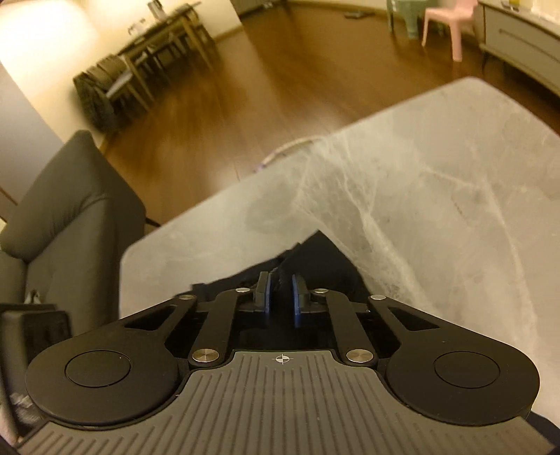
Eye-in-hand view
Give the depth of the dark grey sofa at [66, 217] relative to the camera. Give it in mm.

It's roughly 624 millimetres from the lens.

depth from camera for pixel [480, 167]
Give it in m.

Somewhere near 0.218 metres.

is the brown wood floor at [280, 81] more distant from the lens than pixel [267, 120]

yep

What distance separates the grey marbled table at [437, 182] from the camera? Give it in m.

Approximately 0.229 metres.

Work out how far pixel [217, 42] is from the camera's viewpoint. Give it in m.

Close to 3.205 metres.

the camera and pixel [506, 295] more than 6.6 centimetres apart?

yep

